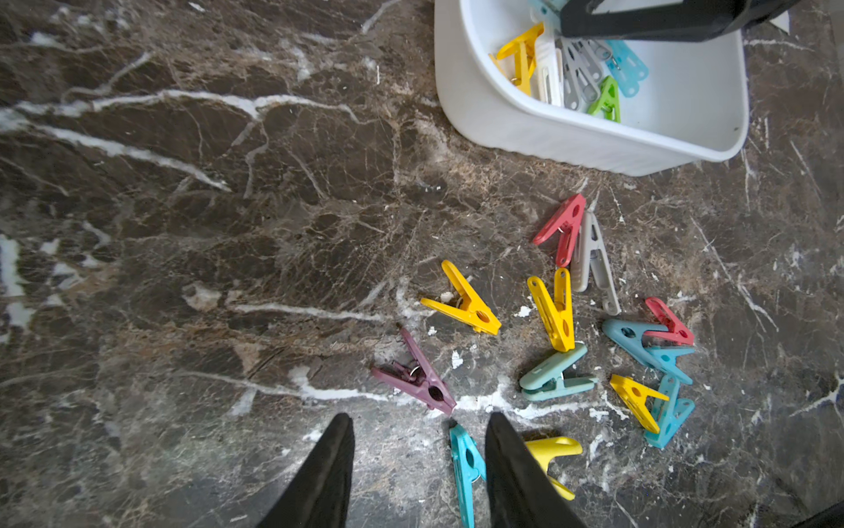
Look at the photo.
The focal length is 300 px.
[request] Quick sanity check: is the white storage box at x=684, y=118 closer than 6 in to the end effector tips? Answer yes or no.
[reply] No
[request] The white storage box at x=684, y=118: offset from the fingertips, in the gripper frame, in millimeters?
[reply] The gripper should go 231 mm right, 78 mm up and 219 mm forward.
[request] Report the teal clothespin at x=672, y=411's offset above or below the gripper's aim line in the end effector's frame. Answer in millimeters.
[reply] In the tool frame, the vertical correction needed to align with the teal clothespin at x=672, y=411 is 133 mm down.
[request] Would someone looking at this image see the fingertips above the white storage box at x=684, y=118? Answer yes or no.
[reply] No.
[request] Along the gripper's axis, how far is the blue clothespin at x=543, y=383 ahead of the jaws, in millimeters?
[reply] Estimated 82 mm.
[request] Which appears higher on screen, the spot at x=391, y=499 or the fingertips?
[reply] In the shot, the fingertips appear higher than the spot at x=391, y=499.
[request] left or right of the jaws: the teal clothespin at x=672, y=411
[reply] The teal clothespin at x=672, y=411? right.
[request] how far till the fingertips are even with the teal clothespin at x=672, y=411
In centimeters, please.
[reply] 11.0 cm more.
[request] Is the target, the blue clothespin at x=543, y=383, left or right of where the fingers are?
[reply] right
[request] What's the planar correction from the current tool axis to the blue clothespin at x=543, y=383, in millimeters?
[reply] To center the blue clothespin at x=543, y=383 on the tool axis, the gripper moves 85 mm right and 70 mm down.
